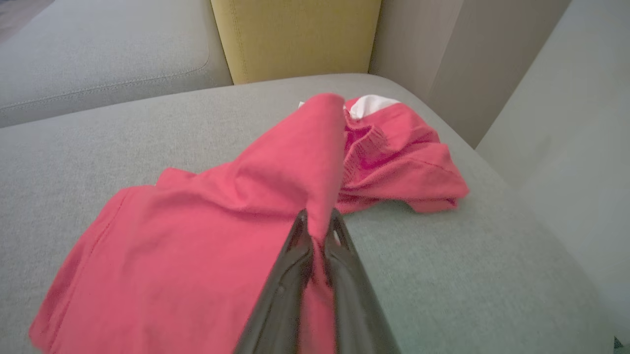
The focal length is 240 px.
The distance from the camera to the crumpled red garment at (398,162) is 0.217m.
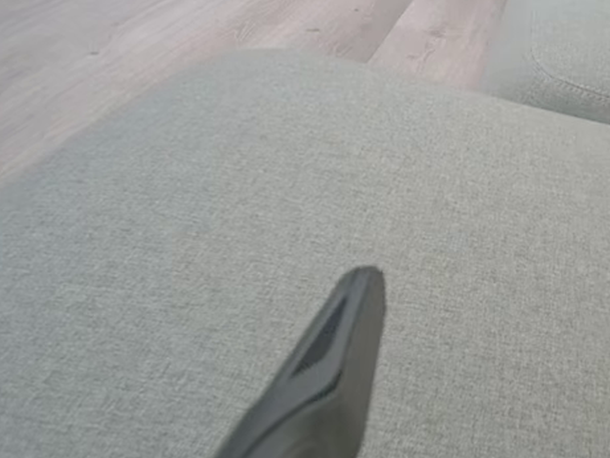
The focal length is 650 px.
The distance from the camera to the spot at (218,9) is 1.549m.
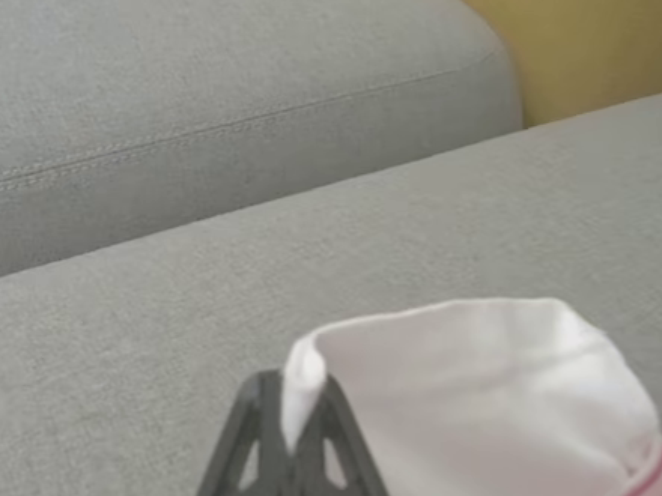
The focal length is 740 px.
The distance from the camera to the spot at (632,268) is 0.340m.
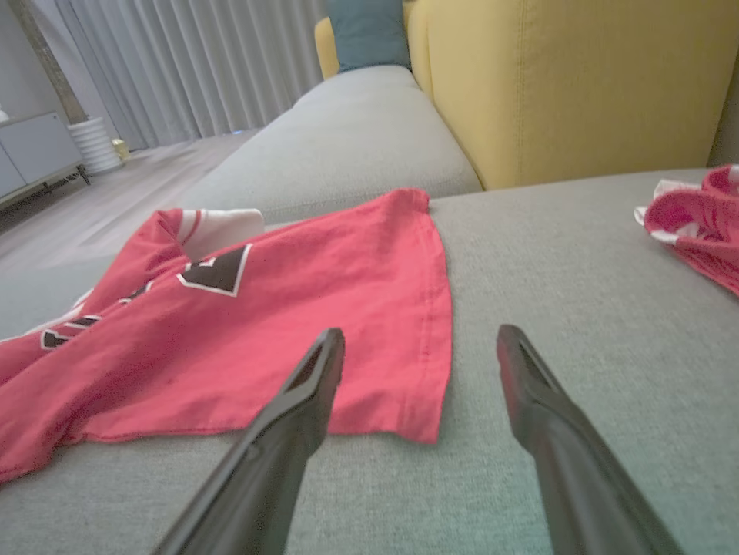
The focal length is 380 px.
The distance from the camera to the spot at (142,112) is 3.718m.
